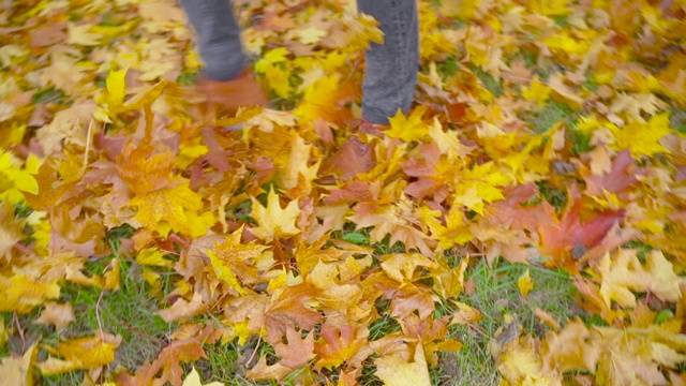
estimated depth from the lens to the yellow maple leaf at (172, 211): 3.9 feet
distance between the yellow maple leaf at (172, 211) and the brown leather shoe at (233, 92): 1.1 feet
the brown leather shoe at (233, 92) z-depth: 4.5 feet
